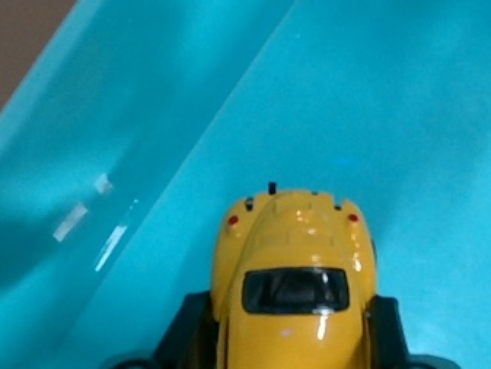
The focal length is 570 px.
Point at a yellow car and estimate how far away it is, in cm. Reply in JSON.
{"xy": [293, 273], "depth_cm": 14.4}
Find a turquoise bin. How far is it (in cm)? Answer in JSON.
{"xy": [481, 5], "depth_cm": 19.8}
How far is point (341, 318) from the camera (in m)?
0.142
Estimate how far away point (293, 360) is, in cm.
13.7
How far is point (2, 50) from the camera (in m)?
0.204
